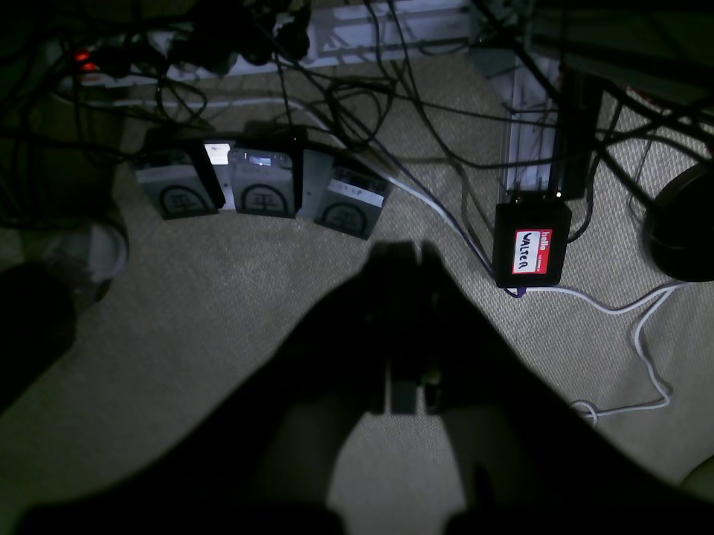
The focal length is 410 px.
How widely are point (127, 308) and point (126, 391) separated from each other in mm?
232

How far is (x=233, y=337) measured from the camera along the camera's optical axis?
2.484 ft

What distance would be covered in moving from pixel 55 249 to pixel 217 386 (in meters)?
0.365

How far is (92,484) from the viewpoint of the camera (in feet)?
3.625

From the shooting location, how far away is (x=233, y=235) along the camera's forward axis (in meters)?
0.647

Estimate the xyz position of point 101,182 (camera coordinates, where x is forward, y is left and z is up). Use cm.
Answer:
(63.8, 37.5, 12.6)

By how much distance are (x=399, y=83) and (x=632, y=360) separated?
0.624 metres

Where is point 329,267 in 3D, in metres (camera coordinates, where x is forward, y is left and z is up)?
(0.650, 0.042, 0.000)

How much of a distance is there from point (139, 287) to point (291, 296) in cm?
26.4

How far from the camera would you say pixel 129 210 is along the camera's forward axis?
0.654 m

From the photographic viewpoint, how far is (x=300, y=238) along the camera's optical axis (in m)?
0.631

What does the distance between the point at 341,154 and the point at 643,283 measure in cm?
51.6

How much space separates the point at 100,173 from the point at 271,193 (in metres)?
0.264

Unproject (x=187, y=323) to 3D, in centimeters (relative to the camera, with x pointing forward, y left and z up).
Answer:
(75.6, 30.0, -10.1)

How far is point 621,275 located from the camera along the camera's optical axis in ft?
1.977

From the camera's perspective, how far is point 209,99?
563 millimetres

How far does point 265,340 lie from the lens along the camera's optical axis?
2.470 ft

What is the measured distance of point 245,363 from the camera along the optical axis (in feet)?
2.585
